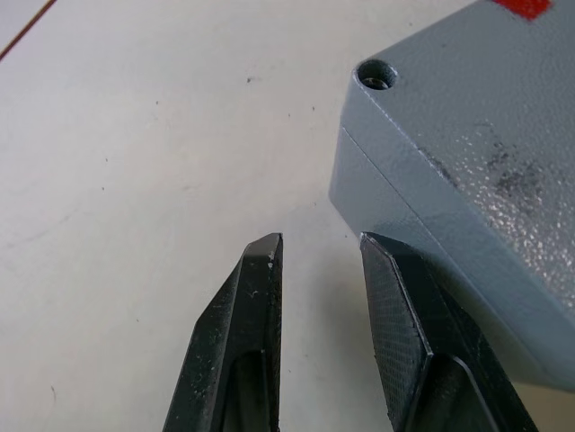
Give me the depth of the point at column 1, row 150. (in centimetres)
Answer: Roughly 12.9 cm.
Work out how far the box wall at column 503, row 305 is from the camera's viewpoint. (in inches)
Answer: About 2.7 in from the camera.
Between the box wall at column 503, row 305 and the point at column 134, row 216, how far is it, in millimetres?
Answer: About 109 mm apart.
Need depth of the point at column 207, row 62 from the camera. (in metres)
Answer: I'd say 0.145 m.
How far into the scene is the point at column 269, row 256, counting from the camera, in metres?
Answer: 0.077 m, roughly.
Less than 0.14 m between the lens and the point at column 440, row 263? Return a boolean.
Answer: true
